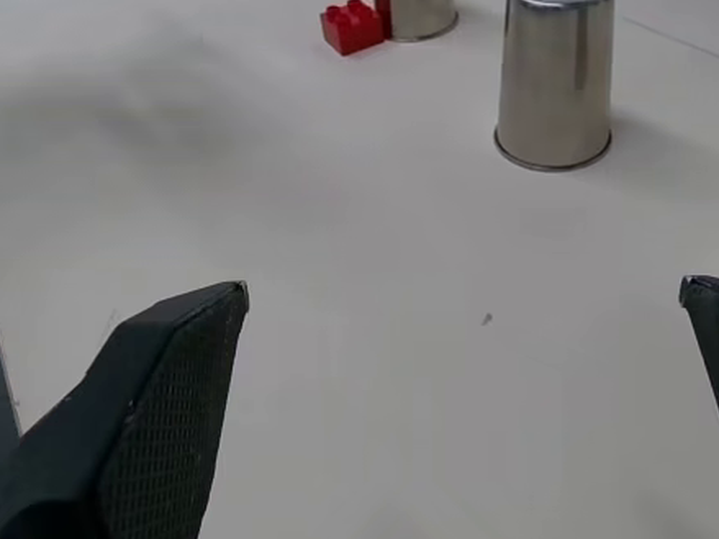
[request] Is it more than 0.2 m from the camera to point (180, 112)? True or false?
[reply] True
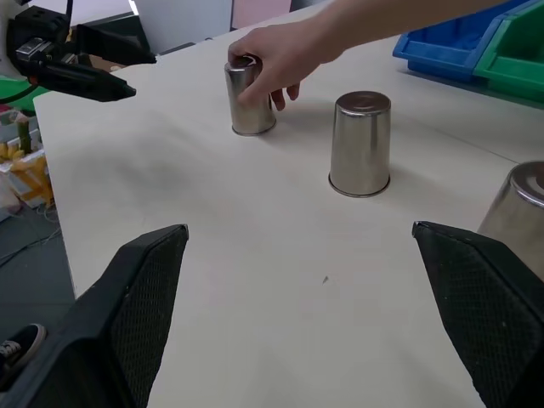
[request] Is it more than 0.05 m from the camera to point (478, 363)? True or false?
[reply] True
